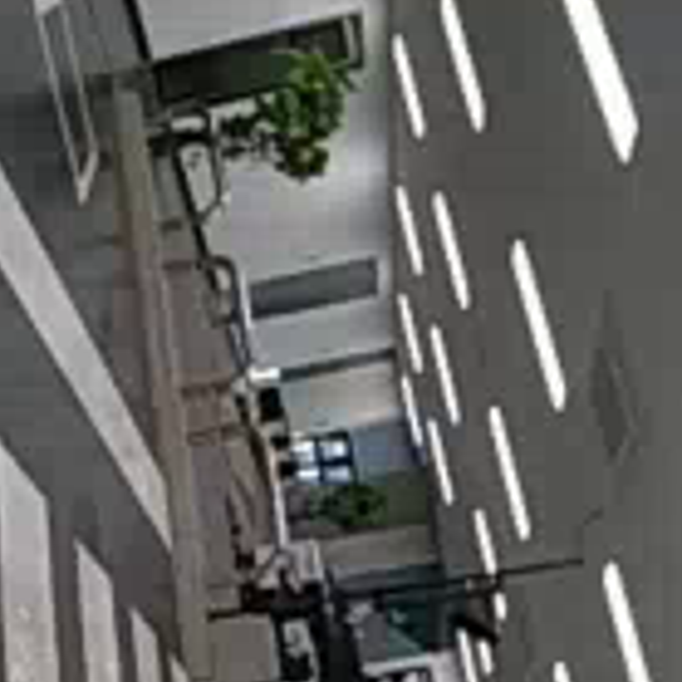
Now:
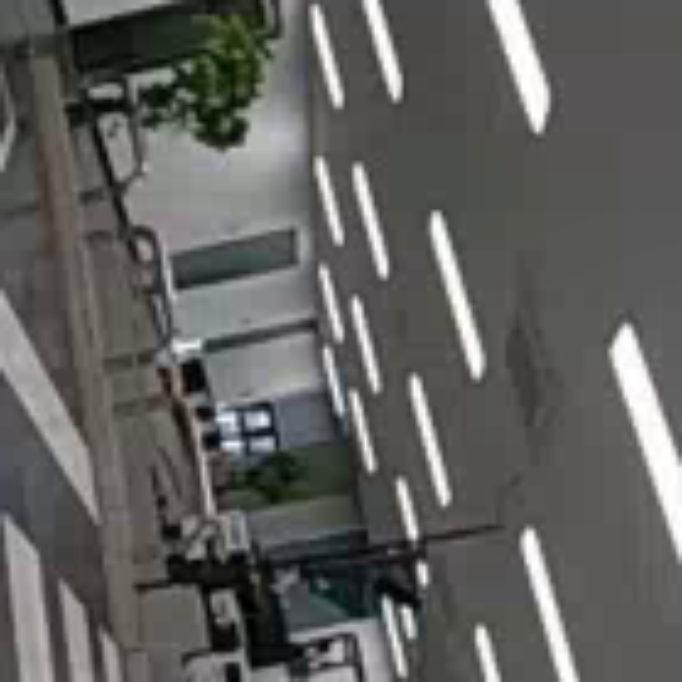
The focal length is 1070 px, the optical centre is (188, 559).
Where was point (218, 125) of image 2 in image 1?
[298, 155]
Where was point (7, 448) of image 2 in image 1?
[81, 475]
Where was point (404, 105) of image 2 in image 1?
[487, 134]
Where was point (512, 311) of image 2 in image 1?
[596, 345]
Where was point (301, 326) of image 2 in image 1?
[380, 355]
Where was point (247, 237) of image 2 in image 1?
[326, 267]
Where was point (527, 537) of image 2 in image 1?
[609, 572]
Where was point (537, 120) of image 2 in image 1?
[623, 147]
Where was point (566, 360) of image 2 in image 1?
[652, 397]
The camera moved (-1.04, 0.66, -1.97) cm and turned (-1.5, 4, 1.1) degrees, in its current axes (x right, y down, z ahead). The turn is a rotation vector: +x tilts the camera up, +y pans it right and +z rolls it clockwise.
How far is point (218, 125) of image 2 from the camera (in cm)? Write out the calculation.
In image 1: (298, 155)
Lens distortion: small
Without the rotation = (298, 155) rotated by (1.5, -4, -1.1) degrees = (216, 123)
Shift in x = 216 - 218 = -2 px, too small to triangulate
Estimated depth ≈ 869.9 cm
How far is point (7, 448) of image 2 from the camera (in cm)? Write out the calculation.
In image 1: (81, 475)
Lens distortion: small
Without the rotation = (81, 475) rotated by (1.5, -4, -1.1) degrees = (3, 449)
Shift in x = 3 - 7 = -4 px, too small to triangulate
Estimated depth ≈ 478.6 cm
